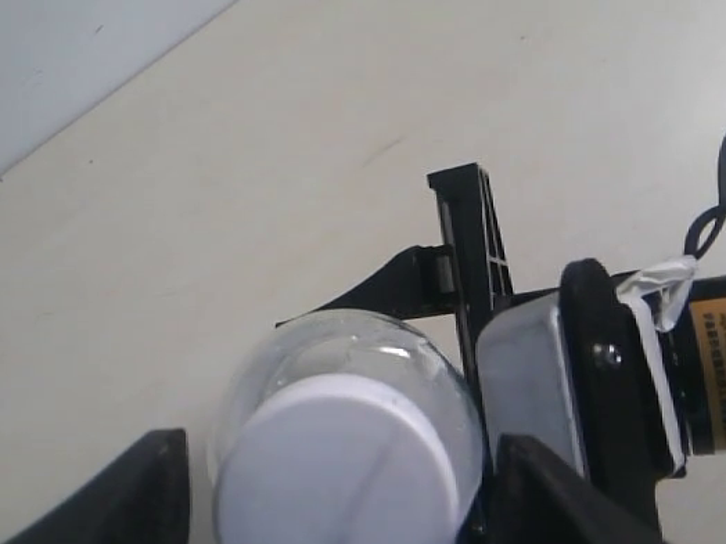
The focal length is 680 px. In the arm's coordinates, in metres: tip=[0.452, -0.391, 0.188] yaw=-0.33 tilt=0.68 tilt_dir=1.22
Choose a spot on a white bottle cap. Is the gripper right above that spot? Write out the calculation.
White bottle cap: pixel (340, 507)
Where the gripper would land: (350, 483)
Error right in the picture: about -0.002 m
Error up in the picture: about -0.005 m
Picture right, in the arm's axes = (cos(yaw), sin(yaw)) = (cos(-0.33), sin(-0.33)) = (0.946, -0.324)
Picture up, in the arm's axes = (-sin(yaw), cos(yaw)) = (0.324, 0.946)
Move = error right * picture right + error up * picture up = -0.002 * (0.946, -0.324) + (-0.005) * (0.324, 0.946) = (-0.004, -0.004) m
Goal = tip + move = (0.452, -0.391) + (-0.004, -0.004) = (0.448, -0.395) m
Distance to move = sqrt((-0.004)^2 + (-0.004)^2) = 0.006 m
Lined up (within 0.02 m)? 0.006 < 0.02, so yes
